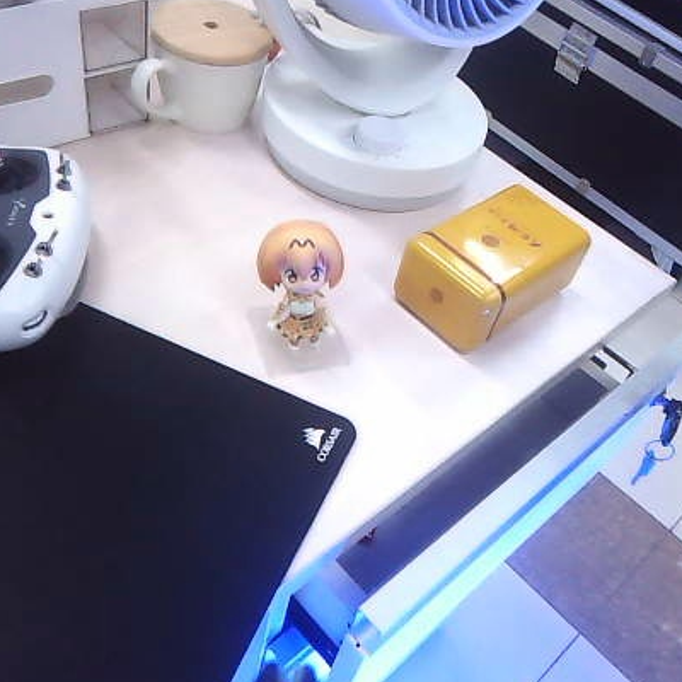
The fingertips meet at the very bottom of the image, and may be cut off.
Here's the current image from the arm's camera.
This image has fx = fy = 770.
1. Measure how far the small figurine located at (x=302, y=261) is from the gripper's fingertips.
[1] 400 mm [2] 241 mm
1
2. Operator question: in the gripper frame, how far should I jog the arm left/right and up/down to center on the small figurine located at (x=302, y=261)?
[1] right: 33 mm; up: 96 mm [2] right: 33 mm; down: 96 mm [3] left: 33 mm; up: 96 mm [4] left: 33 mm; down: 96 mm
4
